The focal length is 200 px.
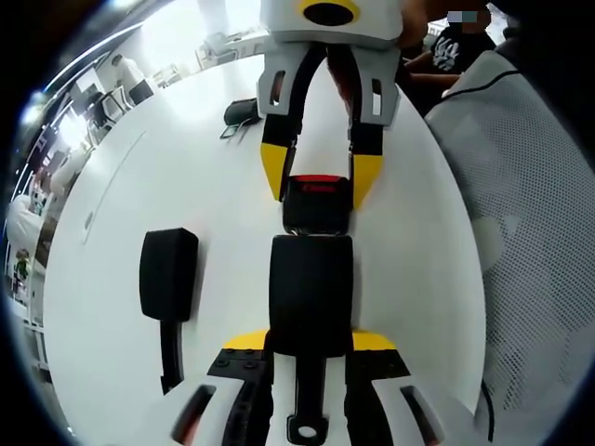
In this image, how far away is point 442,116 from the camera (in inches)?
7.56

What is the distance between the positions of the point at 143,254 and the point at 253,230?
99 mm

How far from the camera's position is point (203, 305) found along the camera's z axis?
0.133 meters

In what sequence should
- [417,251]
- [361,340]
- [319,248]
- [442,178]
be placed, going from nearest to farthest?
1. [361,340]
2. [319,248]
3. [417,251]
4. [442,178]

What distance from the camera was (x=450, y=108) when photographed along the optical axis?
174 millimetres

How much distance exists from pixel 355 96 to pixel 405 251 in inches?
4.77

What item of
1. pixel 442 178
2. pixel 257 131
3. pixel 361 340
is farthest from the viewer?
pixel 257 131

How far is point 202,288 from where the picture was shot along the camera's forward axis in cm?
13.8

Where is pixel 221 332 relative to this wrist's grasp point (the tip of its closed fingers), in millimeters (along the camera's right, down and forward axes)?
(-66, 12, 8)

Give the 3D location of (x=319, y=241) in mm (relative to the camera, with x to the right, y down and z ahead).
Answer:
(8, 3, 112)

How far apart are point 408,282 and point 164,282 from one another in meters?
0.181

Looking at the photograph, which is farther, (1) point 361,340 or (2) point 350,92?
(2) point 350,92

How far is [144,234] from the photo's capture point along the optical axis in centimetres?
16.3

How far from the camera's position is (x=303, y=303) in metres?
0.098

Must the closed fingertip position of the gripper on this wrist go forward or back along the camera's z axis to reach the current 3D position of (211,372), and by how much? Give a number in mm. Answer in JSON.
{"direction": "back", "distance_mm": 57}

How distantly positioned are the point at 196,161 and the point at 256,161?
8.2cm

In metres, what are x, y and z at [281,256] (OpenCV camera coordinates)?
(-0.014, 0.012, 0.110)

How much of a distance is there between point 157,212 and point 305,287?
0.188 metres

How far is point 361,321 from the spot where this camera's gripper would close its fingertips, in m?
0.035

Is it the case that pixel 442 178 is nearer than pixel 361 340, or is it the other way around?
pixel 361 340

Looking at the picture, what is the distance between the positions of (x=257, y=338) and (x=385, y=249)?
0.108 meters

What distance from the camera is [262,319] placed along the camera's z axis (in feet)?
0.417

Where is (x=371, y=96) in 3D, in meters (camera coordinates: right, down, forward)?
(0.044, -0.095, 0.103)

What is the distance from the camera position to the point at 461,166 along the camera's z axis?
17.3 cm

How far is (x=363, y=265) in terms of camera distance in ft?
0.452

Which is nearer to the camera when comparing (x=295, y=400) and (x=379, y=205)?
(x=295, y=400)

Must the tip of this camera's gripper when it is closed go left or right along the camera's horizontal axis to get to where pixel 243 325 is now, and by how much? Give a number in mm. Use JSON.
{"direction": "left", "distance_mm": 48}
